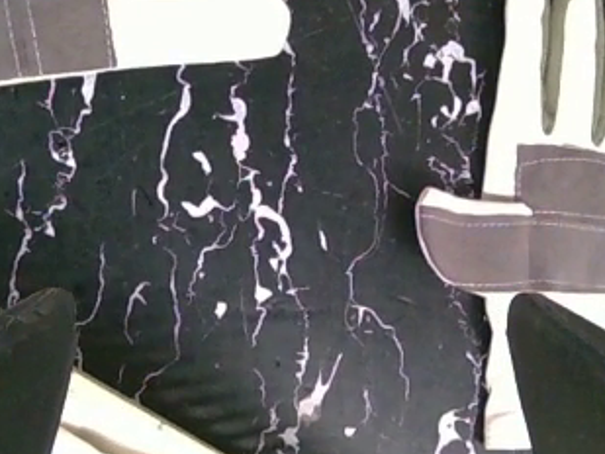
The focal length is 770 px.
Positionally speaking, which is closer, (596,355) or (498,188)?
(596,355)

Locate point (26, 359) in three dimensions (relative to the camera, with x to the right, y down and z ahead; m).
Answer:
(-0.044, 0.021, 0.123)

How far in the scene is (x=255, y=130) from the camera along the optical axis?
1.176 ft

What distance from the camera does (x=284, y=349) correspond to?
0.366 m

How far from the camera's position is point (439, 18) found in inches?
15.43

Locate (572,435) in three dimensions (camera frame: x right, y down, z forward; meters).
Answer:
(0.041, 0.032, 0.117)

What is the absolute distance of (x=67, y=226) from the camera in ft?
1.081

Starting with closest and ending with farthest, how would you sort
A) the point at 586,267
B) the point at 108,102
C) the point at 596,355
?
1. the point at 596,355
2. the point at 108,102
3. the point at 586,267

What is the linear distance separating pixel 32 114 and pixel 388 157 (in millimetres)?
169

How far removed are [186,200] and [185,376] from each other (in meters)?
0.080

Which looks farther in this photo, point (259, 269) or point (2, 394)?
point (259, 269)

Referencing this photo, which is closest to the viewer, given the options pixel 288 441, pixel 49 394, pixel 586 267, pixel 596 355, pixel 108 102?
pixel 596 355

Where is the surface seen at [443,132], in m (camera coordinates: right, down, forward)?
(0.072, -0.049, 0.395)

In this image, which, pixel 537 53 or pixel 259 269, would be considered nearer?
pixel 259 269

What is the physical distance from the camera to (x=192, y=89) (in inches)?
13.68

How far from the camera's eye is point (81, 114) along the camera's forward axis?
33.0 centimetres

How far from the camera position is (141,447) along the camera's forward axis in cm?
30.8

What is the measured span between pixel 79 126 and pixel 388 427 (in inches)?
8.22

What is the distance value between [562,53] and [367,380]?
199mm

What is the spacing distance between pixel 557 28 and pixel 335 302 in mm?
186

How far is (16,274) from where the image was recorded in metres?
0.322

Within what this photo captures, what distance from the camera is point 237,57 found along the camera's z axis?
0.348 meters
